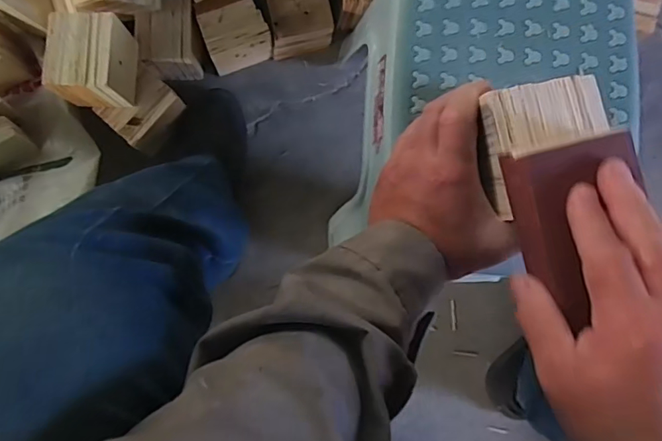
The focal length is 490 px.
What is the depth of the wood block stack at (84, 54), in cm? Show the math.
Edge pixels: (43, 59), (138, 59)
True size: about 12.5 cm
Size in the image = 138 - 43 = 95 px
Distance = focal length * true size / size in the image = 490 * 12.5 / 95 = 64.5 cm
